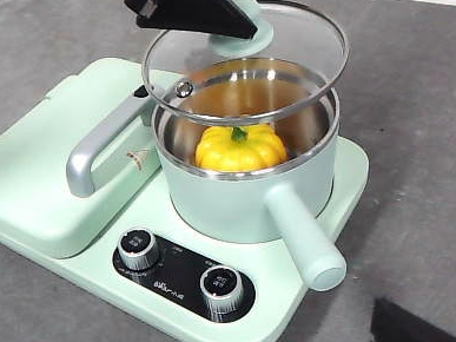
Operator: Considering only down and up in the image, which one backs the gripper off from the lid?
Robot: down
Operator: Tell me which is farther from the gripper's fingertips, the open pot located at column 242, row 205 or the yellow pumpkin.
Robot: the yellow pumpkin
Operator: Left or right in the image: which way should the lid be moved to line up with the gripper?
Robot: left
